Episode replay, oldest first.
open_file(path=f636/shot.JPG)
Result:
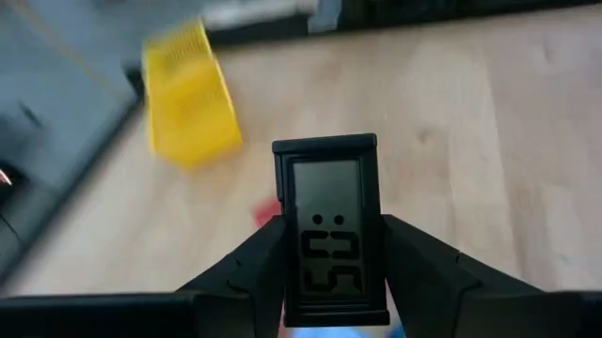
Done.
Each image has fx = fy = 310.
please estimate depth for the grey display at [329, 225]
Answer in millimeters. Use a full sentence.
In this image, the depth of the grey display at [329, 225] is roughly 96mm.

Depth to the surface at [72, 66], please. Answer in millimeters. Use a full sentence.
In camera coordinates, the surface at [72, 66] has a depth of 3125mm.

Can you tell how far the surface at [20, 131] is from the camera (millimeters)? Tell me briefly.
The depth of the surface at [20, 131] is 2570mm.

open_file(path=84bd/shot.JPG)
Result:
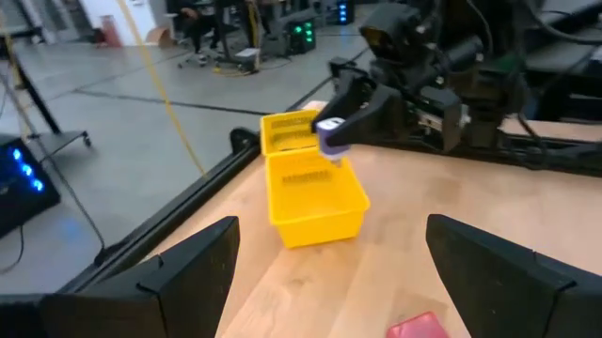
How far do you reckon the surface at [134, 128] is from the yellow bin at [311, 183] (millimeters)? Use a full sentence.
The real-world distance between the surface at [134, 128] and the yellow bin at [311, 183] is approximately 3058mm.

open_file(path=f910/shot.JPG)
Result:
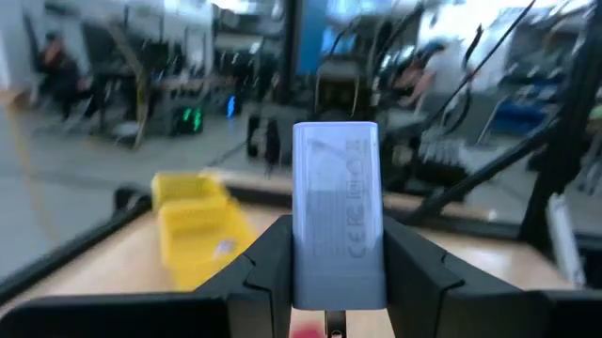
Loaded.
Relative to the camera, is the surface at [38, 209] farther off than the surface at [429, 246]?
Yes.

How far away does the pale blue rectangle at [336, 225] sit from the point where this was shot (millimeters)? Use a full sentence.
The camera sees the pale blue rectangle at [336, 225] at a depth of 88mm.

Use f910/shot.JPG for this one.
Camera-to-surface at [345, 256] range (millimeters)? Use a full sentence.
From where the picture was taken, the surface at [345, 256] is about 87mm away.

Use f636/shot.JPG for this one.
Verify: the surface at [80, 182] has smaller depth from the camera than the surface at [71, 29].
Yes.

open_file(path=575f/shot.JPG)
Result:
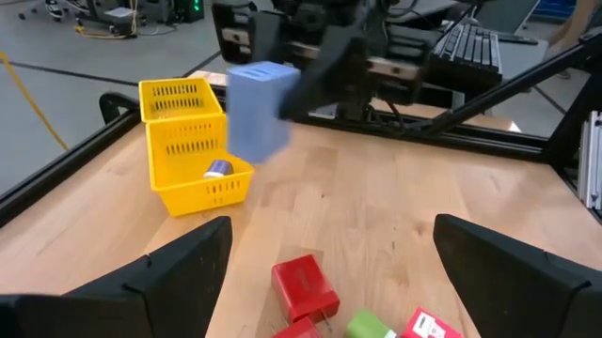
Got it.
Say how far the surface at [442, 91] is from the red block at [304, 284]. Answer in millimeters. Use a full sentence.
The actual distance between the surface at [442, 91] and the red block at [304, 284] is close to 635mm.

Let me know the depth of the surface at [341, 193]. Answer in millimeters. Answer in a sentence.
The camera's distance to the surface at [341, 193] comes out to 424mm.

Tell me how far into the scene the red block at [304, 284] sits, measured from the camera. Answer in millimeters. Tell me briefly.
The depth of the red block at [304, 284] is 278mm.

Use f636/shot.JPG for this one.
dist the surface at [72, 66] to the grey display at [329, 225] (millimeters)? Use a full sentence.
In the real scene, the surface at [72, 66] and the grey display at [329, 225] are separated by 4027mm, point to point.

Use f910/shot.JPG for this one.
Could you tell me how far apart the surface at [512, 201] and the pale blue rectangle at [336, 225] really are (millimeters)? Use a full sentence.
The Euclidean distance from the surface at [512, 201] to the pale blue rectangle at [336, 225] measures 3619mm.

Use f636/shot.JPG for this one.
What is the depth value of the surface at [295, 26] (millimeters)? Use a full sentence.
The estimated depth of the surface at [295, 26] from the camera is 537mm.

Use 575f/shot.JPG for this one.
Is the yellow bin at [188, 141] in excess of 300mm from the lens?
Yes.

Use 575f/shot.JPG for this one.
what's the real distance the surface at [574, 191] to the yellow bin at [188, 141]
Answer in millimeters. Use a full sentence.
Measured in 3D, the distance from the surface at [574, 191] to the yellow bin at [188, 141] is 602mm.

